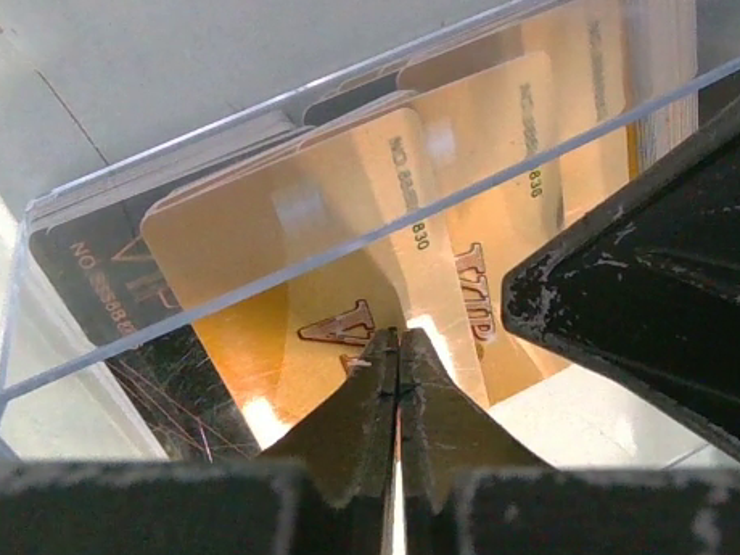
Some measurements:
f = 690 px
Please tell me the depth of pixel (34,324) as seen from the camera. 131 mm
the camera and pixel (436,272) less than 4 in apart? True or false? false
